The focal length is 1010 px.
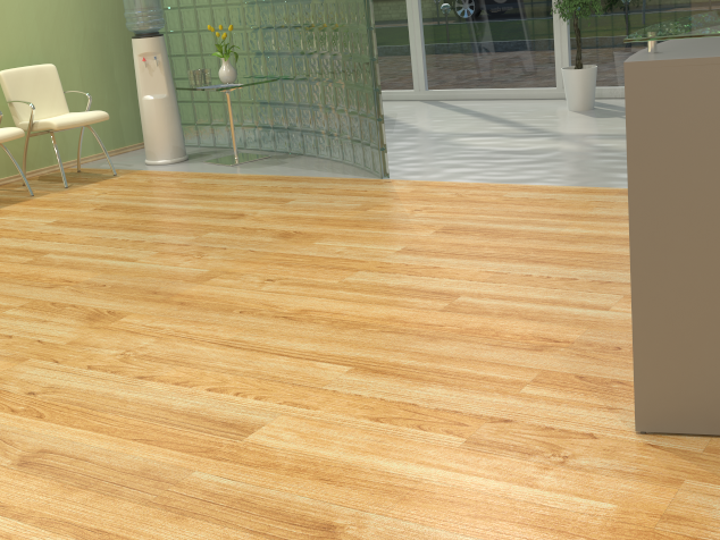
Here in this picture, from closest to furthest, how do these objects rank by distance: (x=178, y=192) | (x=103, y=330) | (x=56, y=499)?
(x=56, y=499) < (x=103, y=330) < (x=178, y=192)

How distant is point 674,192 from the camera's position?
2657 millimetres

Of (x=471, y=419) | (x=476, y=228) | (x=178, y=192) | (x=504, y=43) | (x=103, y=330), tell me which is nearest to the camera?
(x=471, y=419)

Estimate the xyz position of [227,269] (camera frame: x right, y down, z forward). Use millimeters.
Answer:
(-655, -4, 5060)

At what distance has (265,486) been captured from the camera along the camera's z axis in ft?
9.39

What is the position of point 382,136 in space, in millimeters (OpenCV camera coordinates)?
(151, -900, 6775)

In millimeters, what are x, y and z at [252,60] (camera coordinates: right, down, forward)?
(-868, -1703, 8219)

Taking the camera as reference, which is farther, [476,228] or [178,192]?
[178,192]

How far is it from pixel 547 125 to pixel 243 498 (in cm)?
610

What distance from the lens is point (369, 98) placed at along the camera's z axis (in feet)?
22.3

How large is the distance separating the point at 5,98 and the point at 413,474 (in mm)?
6263

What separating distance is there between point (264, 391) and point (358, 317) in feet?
2.49

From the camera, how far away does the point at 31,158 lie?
8.28 metres

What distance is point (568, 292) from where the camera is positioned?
4179 mm

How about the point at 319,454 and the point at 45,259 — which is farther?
the point at 45,259

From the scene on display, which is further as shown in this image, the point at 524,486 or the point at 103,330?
the point at 103,330

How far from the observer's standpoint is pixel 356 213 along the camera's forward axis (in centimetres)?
593

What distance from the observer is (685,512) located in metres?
2.48

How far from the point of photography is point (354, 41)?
6875 mm

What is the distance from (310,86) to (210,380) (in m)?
4.41

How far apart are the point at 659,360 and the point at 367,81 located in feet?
14.1

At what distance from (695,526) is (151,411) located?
6.06ft

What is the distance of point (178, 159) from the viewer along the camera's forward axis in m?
8.28
